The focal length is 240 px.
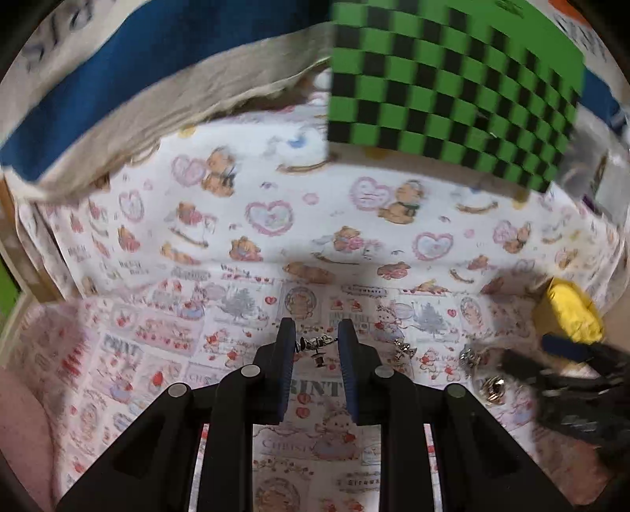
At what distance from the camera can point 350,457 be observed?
11.7 centimetres

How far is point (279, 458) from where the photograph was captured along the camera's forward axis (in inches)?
4.54

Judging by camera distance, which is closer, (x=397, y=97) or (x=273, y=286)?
(x=397, y=97)

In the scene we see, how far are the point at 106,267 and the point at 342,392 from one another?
32.8 cm

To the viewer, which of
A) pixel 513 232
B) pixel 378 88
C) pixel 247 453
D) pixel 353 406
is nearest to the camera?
pixel 247 453

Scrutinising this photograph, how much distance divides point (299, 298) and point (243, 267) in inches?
2.37

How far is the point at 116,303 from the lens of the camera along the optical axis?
0.19 m

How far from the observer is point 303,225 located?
7.04 inches

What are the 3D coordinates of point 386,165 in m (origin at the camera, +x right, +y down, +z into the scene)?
(0.047, -0.063, 0.142)

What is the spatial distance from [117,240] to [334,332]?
23.9cm

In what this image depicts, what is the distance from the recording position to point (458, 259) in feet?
0.63

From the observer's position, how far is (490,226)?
0.536 ft

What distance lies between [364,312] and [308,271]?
6.2cm

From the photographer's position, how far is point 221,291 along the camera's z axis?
0.22m

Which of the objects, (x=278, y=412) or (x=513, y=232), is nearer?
(x=278, y=412)

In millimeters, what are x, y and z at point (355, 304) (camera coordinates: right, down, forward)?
(37, 37, 211)

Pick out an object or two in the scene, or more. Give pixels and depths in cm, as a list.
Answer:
- small silver charm (317, 343): 18.0 cm
- green checked box (453, 78): 8.0 cm
- printed cloth (276, 220): 17.8 cm

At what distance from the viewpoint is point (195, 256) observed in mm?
213
